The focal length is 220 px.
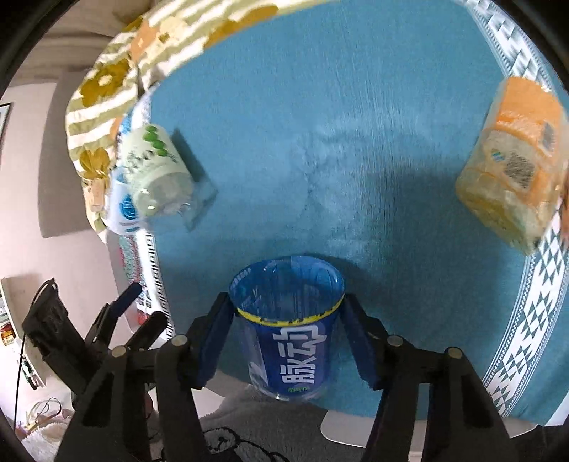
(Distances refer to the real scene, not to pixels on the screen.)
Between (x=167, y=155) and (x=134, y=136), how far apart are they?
0.164ft

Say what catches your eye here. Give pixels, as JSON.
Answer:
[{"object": "blue-labelled clear plastic cup", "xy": [290, 326]}]

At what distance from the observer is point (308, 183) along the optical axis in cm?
14.8

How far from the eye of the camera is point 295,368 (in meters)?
0.105

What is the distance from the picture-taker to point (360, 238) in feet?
0.455

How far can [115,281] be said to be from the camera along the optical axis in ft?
0.992

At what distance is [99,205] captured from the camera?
30.82 inches

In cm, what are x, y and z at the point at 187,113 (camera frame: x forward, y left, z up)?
(19.0, 10.6, 14.0)

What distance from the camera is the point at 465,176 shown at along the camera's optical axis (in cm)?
8.0

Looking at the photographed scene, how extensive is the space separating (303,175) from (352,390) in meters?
0.192

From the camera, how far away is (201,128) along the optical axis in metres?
0.184

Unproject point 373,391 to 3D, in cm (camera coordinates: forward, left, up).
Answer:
(15.2, -7.9, -13.5)

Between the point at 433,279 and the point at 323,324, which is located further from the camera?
the point at 433,279

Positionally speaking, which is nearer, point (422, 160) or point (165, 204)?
point (422, 160)

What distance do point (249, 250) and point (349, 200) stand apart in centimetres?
9.2

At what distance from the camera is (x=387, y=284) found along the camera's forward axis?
5.33 inches

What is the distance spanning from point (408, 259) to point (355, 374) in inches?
4.34
